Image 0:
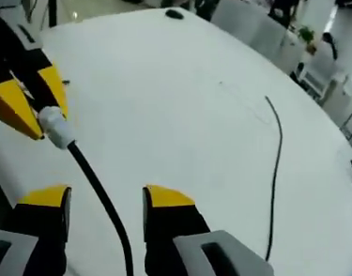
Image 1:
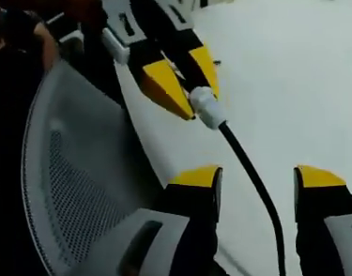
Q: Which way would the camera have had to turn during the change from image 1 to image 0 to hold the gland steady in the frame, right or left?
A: left
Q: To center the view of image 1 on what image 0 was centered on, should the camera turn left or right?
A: right
